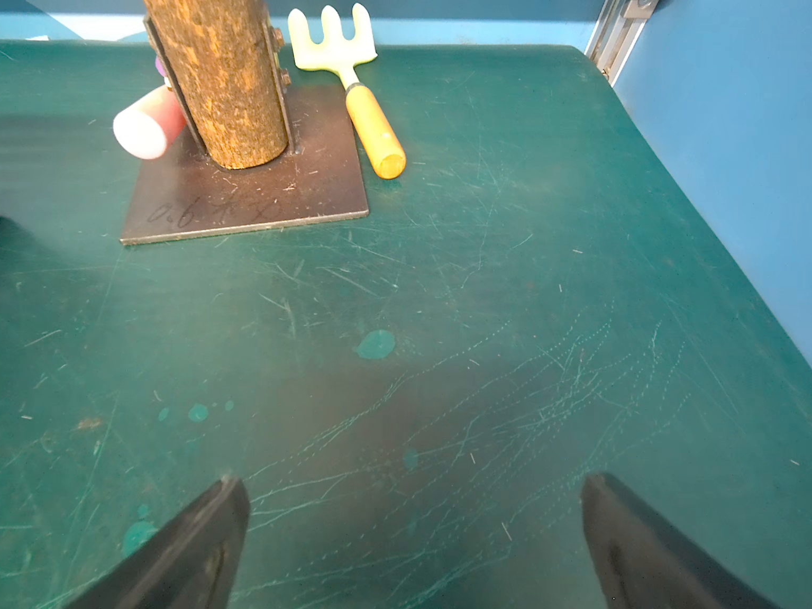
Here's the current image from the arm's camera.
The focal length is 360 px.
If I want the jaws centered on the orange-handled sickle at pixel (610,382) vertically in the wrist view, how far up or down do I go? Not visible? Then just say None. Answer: None
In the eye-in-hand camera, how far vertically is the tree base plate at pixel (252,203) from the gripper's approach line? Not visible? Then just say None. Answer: Up by 40 mm.
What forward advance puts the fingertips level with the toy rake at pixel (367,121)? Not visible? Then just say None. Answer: About 234 mm.
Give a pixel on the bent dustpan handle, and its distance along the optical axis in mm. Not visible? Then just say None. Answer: None
